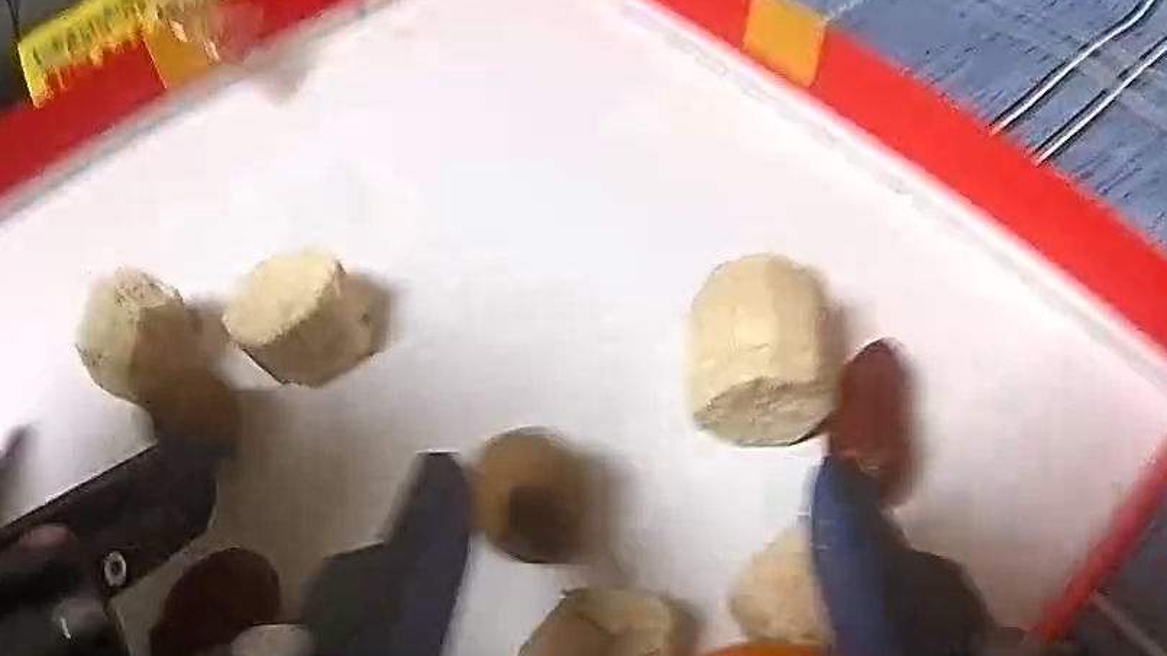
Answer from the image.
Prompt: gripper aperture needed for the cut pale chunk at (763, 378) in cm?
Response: About 2.6 centimeters

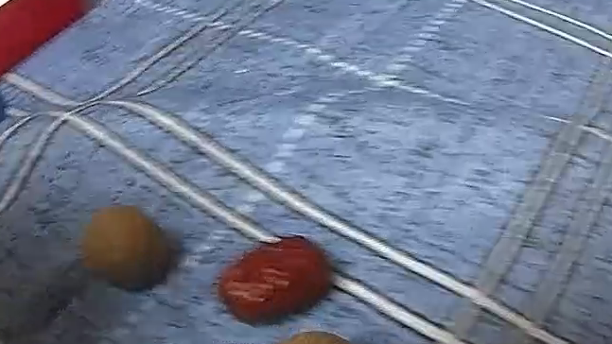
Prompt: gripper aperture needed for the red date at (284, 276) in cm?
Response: About 1.8 centimeters

